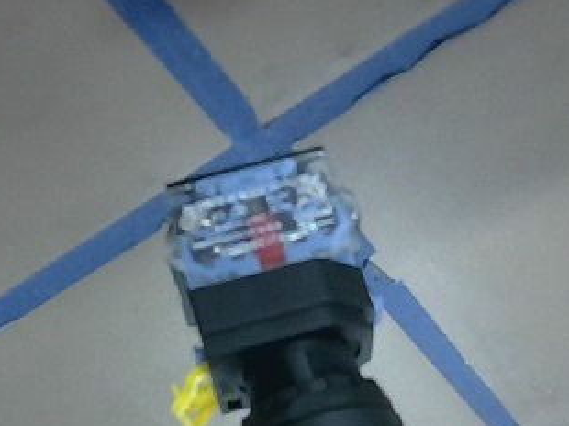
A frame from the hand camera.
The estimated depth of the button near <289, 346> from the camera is 13.9 cm.
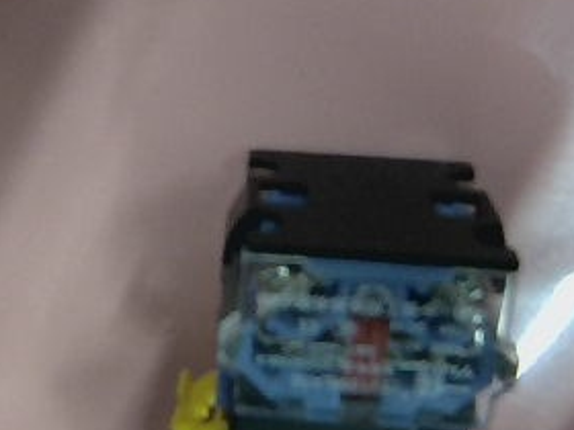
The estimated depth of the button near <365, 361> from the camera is 12.2 cm.
